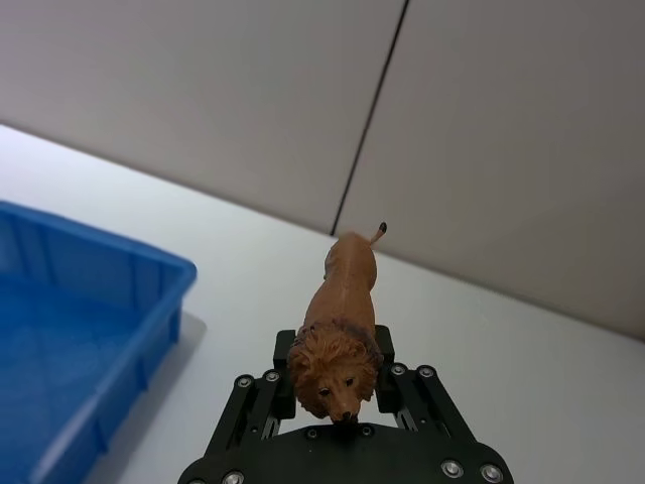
### I need the actual distance from the spot at pixel (635, 199) to the spot at pixel (384, 148), not the on-screen one. Answer in mm.
Roughly 265 mm.

### What's the distance to the spot at pixel (384, 148) from the camera position (mm)?
Maybe 445 mm.

### Could you estimate how far the spot at pixel (635, 199) is from the camera (mm)?
Roughly 409 mm from the viewpoint.

### How far away from the viewer does the spot at pixel (272, 241) sit (mm)?
The spot at pixel (272, 241) sits about 474 mm away.

### In three-dimensional space, how far apart are the spot at pixel (276, 257) and the spot at pixel (267, 280) (mm)?
I'd say 41 mm.

### Tell me the distance from the viewpoint to the spot at pixel (267, 280). Answer in mm.
Looks like 420 mm.

### For this image, determine the depth of the spot at pixel (179, 232). Answer in mm.
Maybe 446 mm.

